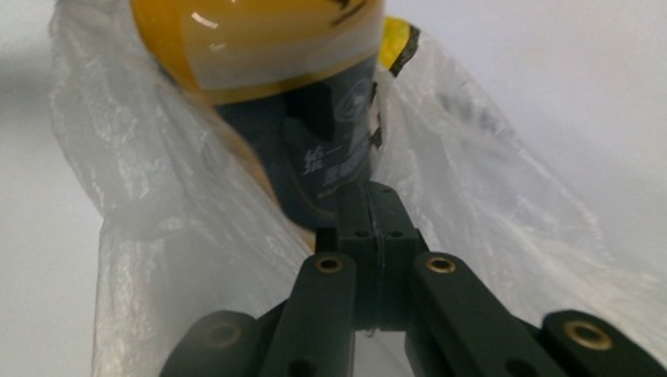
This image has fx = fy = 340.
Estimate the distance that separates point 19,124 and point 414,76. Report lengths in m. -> That's roughly 0.302 m.
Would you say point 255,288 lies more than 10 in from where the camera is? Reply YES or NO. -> NO
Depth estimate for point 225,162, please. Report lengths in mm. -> Point 225,162 sits about 211 mm away.
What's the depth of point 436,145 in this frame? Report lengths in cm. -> About 19.6 cm from the camera.
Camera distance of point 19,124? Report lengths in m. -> I'd estimate 0.265 m.
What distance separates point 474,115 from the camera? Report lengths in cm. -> 20.9 cm.
